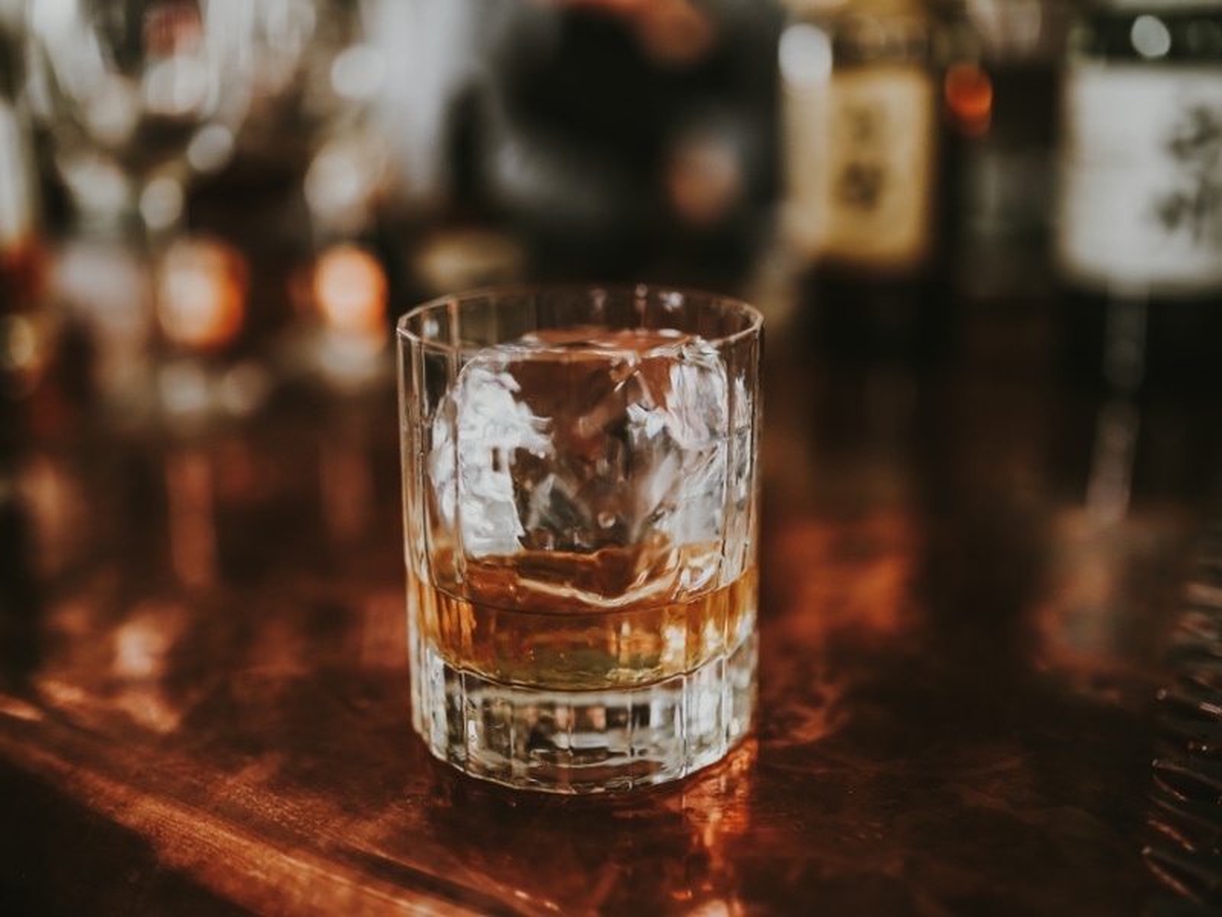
(1) What's the as-the-crow-flies distance from the rocks glass at x=581, y=529 to the bottle label at x=863, y=167 (centimeters)? Use a full sentence.
Solution: distance from the rocks glass at x=581, y=529 to the bottle label at x=863, y=167 is roughly 40.6 centimeters
(2) Distance between the large ice cube at x=585, y=445 and the glass base at x=587, y=725 please
(in centimeters) Use a full sentence.
Solution: The large ice cube at x=585, y=445 and the glass base at x=587, y=725 are 6.1 centimeters apart.
(3) Checking: how far is the rocks glass at x=581, y=529 from my camera right now (centimeters)? Use a full sentence.
Solution: The distance between the lens and the rocks glass at x=581, y=529 is 43.8 centimeters.
